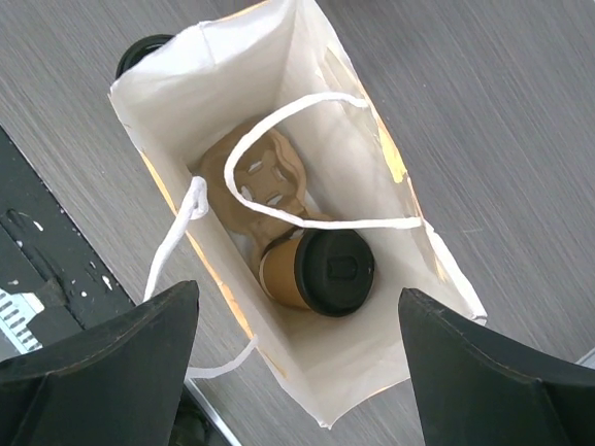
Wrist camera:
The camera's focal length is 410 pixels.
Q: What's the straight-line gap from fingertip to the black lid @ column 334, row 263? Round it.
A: Looks like 0.21 metres.
